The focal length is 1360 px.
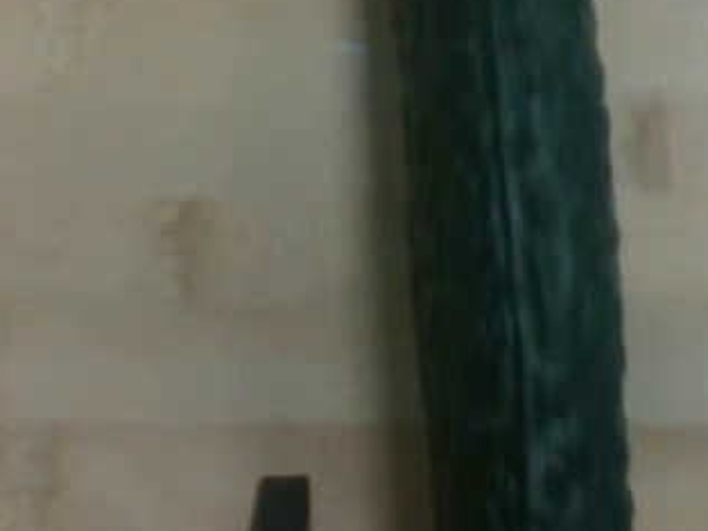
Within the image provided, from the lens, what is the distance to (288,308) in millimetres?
275

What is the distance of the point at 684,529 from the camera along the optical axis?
25.9 cm

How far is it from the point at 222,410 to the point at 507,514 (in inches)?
2.85

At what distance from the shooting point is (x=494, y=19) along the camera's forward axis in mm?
237

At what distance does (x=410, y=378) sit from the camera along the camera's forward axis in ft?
0.885

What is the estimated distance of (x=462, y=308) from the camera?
23.2cm

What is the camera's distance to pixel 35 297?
0.279m

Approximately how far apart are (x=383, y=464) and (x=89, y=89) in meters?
0.101

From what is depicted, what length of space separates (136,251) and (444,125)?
0.249 feet

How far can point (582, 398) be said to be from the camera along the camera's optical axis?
0.736ft

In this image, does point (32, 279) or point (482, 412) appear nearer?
point (482, 412)

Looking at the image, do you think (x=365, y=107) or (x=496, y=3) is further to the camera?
(x=365, y=107)

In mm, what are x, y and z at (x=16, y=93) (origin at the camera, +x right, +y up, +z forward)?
(-71, 36, 291)

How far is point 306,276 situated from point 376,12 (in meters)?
0.060

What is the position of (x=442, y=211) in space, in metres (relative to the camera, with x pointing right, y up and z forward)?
(0.015, 0.010, 0.238)

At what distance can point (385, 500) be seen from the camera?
0.264m

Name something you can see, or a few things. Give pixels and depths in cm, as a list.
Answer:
- long dark green cucumber [507,251]: 22.8 cm
- wooden cutting board [64,181]: 28.6 cm
